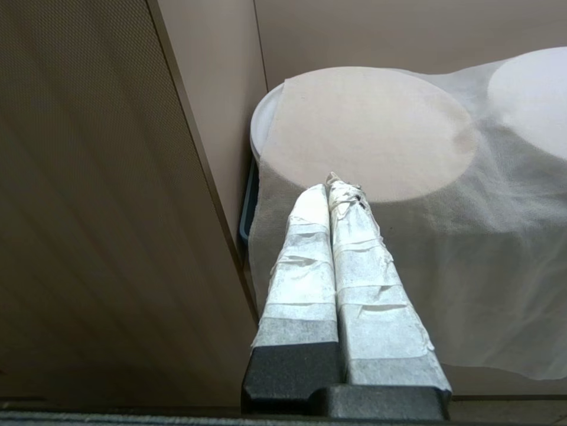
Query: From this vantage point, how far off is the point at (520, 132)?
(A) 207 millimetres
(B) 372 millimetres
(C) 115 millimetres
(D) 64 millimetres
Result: B
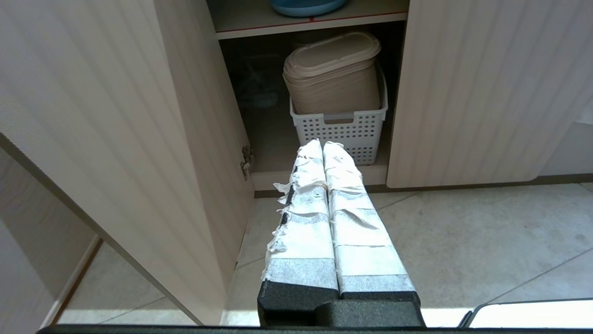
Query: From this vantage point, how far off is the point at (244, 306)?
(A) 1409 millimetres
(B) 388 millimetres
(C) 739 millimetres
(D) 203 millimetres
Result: C
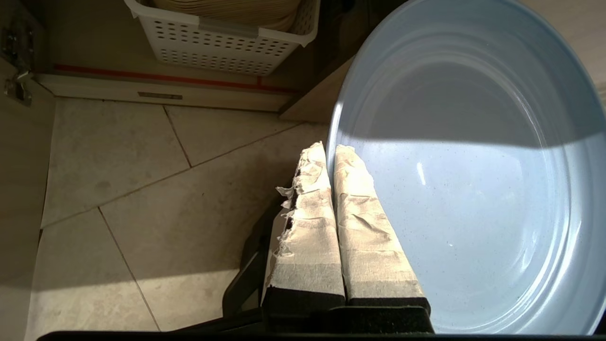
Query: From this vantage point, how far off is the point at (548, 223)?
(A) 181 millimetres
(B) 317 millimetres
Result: A
